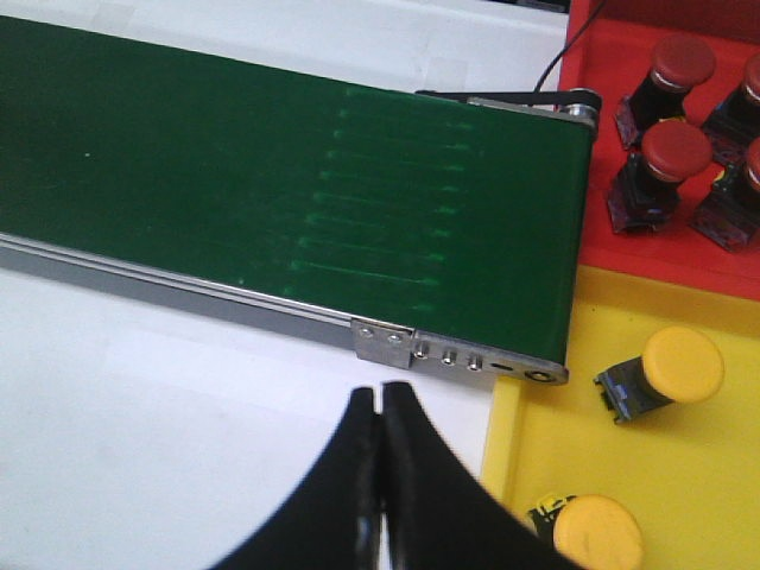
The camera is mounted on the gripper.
Operator check: the yellow button seen at (682, 361) left or right of TCP?
Options: right | left
right
Which one's closer to the fingers, the yellow tray seen at (682, 466) or the red tray seen at (608, 62)?
Options: the yellow tray | the red tray
the yellow tray
What side-to-side motion aligns the claw with the red button seen at (677, 149)?
Options: 0.165 meters left | 0.165 meters right
0.165 meters right
If the hand keeps moving straight where it points, how far until the fingertips are level with the yellow button seen at (682, 361)?
Options: 0.095 meters | 0.059 meters | 0.248 meters | 0.154 meters
0.154 meters
Along the direction of approach, how far does the red button seen at (677, 149) lie ahead of the tips?
Options: 0.078 meters | 0.238 meters | 0.137 meters
0.238 meters
you need to point at the red button seen at (677, 149) - up or down in your camera picture?
Options: up | down
up
